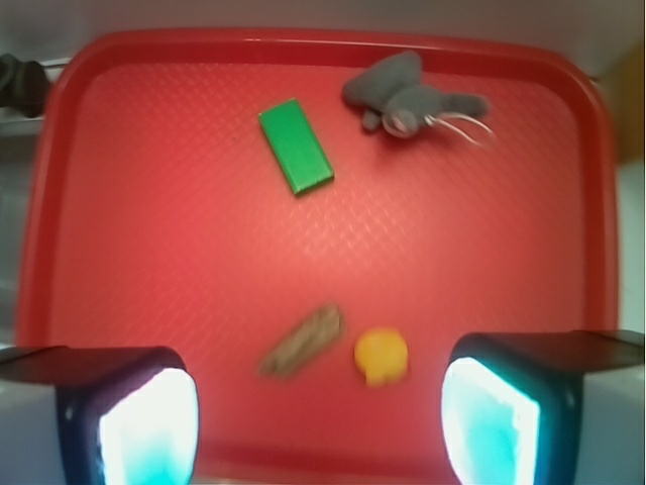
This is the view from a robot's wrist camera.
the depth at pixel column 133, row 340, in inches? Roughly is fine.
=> 9 inches
